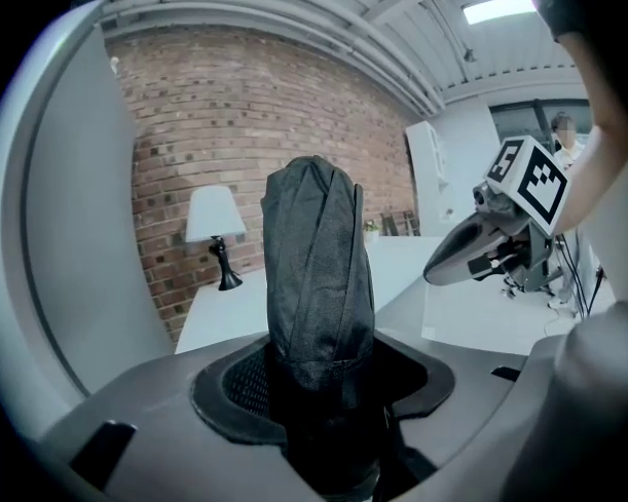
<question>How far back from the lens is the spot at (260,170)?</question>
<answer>Roughly 70.7 cm</answer>
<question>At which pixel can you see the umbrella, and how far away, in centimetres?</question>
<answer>(317,279), 7.9 cm</answer>
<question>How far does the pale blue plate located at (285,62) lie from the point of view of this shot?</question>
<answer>Not in the image</answer>
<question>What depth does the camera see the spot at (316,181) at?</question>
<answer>Roughly 9.3 cm</answer>
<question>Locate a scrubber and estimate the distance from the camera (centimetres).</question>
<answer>Not found</answer>
